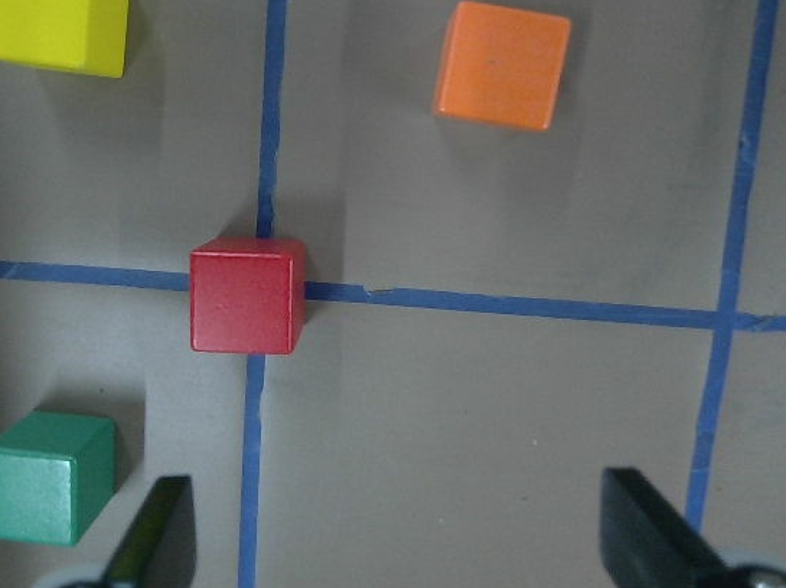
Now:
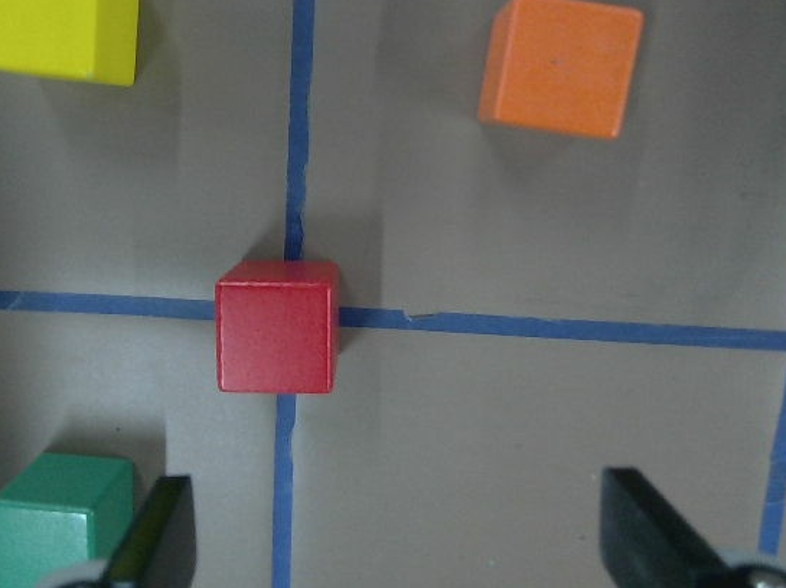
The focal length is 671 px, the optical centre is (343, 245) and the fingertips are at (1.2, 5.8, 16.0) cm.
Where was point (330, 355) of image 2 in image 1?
[292, 319]
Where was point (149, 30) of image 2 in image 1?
[136, 28]
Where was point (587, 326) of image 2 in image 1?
[530, 303]
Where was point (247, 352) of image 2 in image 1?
[217, 315]
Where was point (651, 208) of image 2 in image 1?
[587, 196]
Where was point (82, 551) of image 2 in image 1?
[66, 495]
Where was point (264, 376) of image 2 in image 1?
[233, 338]
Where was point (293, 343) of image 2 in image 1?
[259, 308]
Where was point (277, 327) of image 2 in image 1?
[245, 293]
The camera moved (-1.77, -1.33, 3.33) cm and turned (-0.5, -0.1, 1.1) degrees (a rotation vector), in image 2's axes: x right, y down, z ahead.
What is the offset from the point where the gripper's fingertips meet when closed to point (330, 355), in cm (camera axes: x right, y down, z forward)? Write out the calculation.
Match in image 1: (292, 319)
Lens distortion: small
With the camera's turn undone = (292, 319) rotated by (0.5, 0.1, -1.1) degrees = (295, 314)
Parallax in y = 314 − 355 = -41 px
Pixels from centre = 314 − 245 = 69 px
Depth = (focal length × move down − pixels from centre × move ahead) ÷ parallax = (671 × (-1.33) − 69 × 3.33) ÷ (-41) = (-892.43 − 229.77) ÷ (-41) = -1122.2 ÷ (-41) = 27.4 cm
Right of the camera = (x − centre x) × depth ÷ focal length = (330 − 343) × 27.4 ÷ 671 = -0.5 cm
Down from the camera = (y − centre y) × depth ÷ focal length = (355 − 245) × 27.4 ÷ 671 = 4.5 cm
From the fingertips = (right, down, depth) − fingertips = (-0.5, 4.5, 27.4) − (1.2, 5.8, 16.0) = (-1.7, -1.3, 11.4) cm
Between the fingers? no
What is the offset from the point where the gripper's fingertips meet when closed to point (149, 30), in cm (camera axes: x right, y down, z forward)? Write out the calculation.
Match in image 1: (136, 28)
Lens distortion: small
With the camera's turn undone = (136, 28) rotated by (0.5, 0.1, -1.1) degrees = (133, 26)
Parallax in x = 133 − 149 = -16 px
Pixels from centre = 133 − 343 = -210 px
Depth = (focal length × move right − pixels from centre × move ahead) ÷ parallax = (671 × (-1.77) − (-210) × 3.33) ÷ (-16) = (-1187.67 − (-699.3)) ÷ (-16) = -488.37 ÷ (-16) = 30.5 cm
Right of the camera = (x − centre x) × depth ÷ focal length = (149 − 343) × 30.5 ÷ 671 = -8.8 cm
Down from the camera = (y − centre y) × depth ÷ focal length = (30 − 245) × 30.5 ÷ 671 = -9.8 cm
From the fingertips = (right, down, depth) − fingertips = (-8.8, -9.8, 30.5) − (1.2, 5.8, 16.0) = (-10.0, -15.6, 14.5) cm
Between the fingers? no
